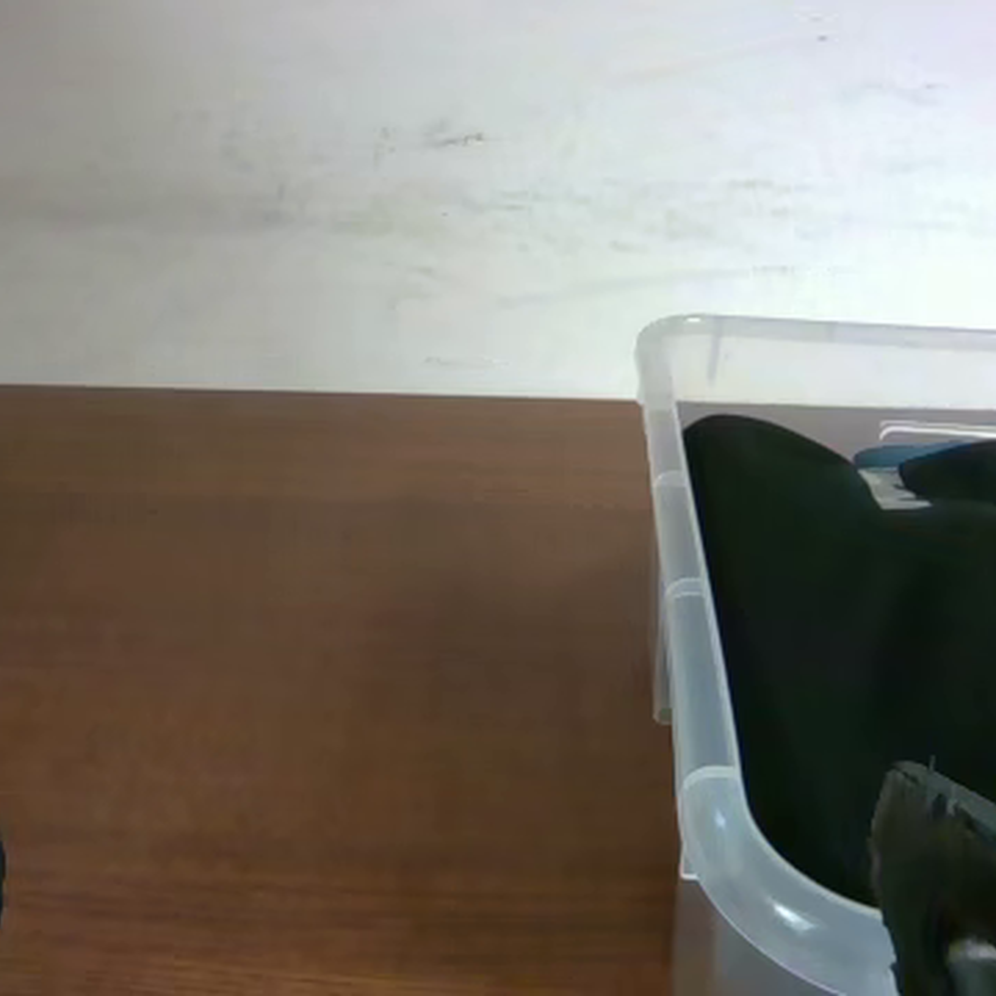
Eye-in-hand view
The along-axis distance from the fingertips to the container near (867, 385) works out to 268 mm.
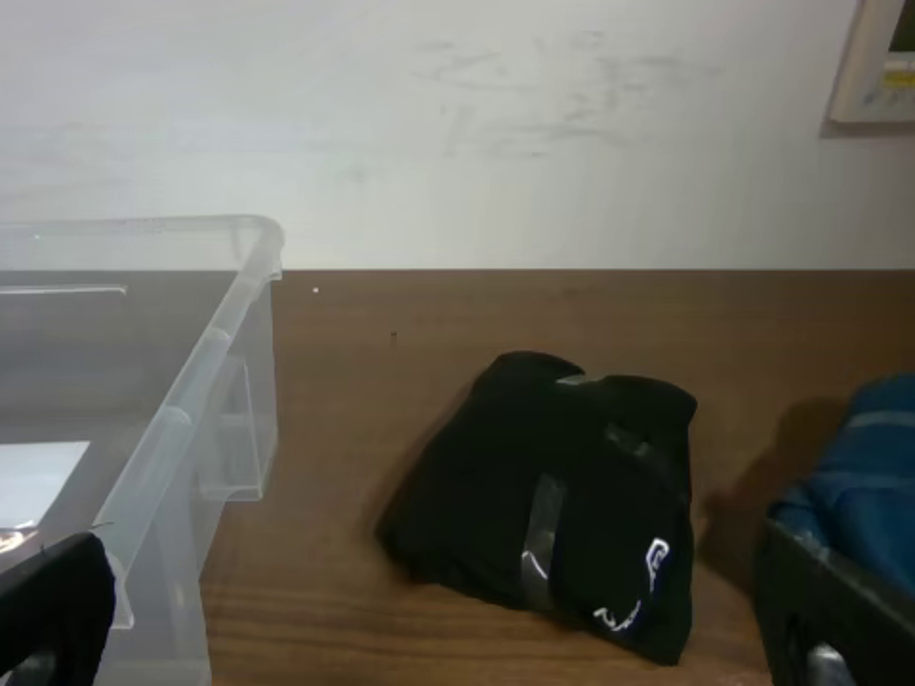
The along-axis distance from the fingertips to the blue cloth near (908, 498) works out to 143 mm.
